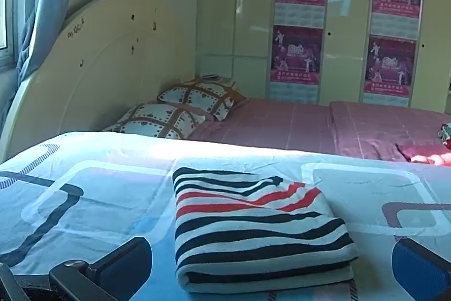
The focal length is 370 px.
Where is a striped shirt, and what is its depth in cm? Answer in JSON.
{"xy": [253, 226], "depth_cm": 46.0}
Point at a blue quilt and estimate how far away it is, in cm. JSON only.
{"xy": [26, 206], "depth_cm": 50.8}
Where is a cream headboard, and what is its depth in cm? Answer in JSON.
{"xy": [101, 57], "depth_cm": 139.5}
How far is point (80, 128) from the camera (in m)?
1.31
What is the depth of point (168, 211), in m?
0.57
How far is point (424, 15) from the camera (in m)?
2.63
